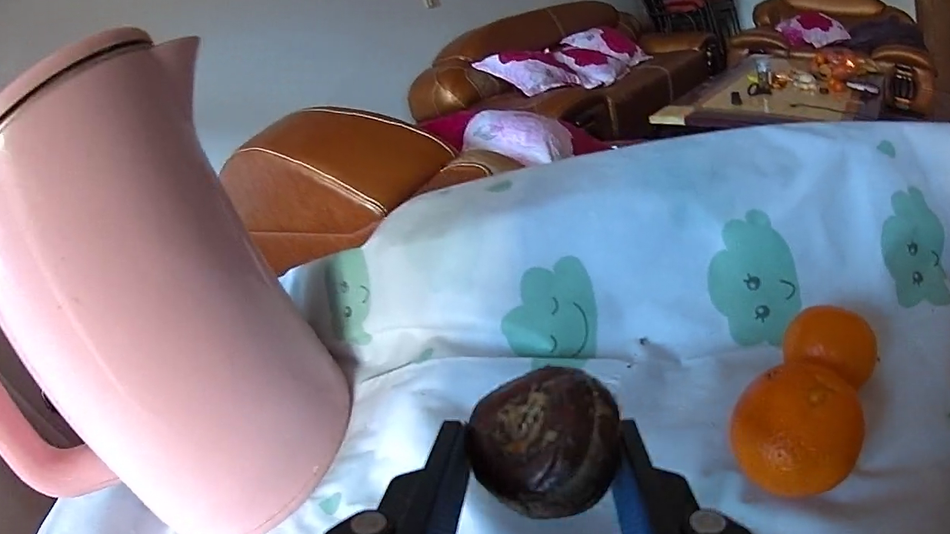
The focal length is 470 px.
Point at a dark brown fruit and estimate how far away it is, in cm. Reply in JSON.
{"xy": [543, 436], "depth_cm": 10.0}
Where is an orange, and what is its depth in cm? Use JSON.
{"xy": [795, 426], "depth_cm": 12.2}
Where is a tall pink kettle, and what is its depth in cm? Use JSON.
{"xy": [163, 374], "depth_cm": 13.7}
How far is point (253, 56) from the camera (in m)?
1.613
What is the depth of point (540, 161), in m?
1.138
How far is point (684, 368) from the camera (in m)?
0.196
